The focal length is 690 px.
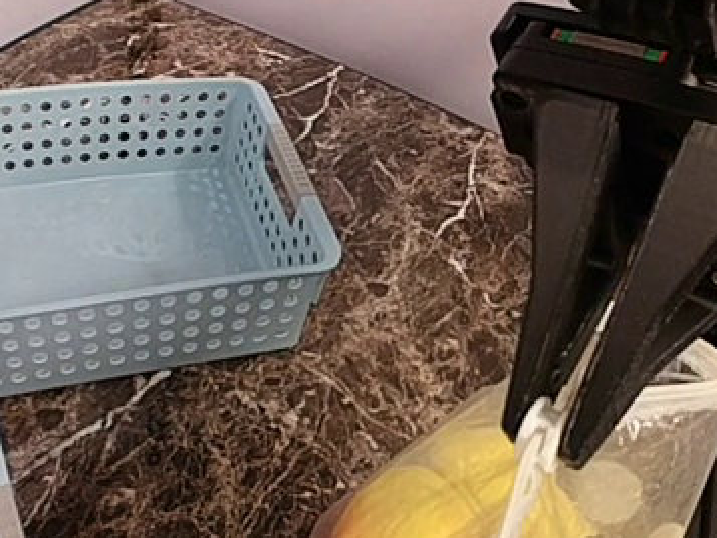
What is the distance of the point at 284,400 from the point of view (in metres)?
0.417

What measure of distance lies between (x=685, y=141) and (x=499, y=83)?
51 millimetres

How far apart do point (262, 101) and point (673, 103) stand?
39.0cm

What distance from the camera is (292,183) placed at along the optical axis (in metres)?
0.441

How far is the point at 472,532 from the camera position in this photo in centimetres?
16.5

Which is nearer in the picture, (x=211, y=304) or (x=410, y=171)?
(x=211, y=304)

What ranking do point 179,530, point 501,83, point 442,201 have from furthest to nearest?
point 442,201 > point 179,530 > point 501,83

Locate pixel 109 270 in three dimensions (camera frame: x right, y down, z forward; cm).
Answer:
(-17.1, -0.2, 45.5)

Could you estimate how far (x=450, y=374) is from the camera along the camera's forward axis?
0.462 metres

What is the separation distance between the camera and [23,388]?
1.206 ft

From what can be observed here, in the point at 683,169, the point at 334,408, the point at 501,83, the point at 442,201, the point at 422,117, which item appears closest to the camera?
the point at 683,169

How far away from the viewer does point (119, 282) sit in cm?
45.1

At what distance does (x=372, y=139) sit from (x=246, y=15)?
1.034ft

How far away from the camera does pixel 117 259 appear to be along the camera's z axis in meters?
0.463

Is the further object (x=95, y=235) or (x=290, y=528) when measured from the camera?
(x=95, y=235)

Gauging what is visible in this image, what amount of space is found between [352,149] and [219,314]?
0.283 metres

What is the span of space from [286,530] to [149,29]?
22.46 inches

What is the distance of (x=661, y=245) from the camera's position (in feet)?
0.439

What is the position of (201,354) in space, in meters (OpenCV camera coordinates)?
(-0.096, 0.050, 0.412)

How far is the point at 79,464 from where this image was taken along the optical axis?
35.4 cm

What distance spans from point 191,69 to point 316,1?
0.658 ft

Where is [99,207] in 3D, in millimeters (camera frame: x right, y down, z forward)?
(-194, -48, 493)

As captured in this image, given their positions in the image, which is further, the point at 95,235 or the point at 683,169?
the point at 95,235
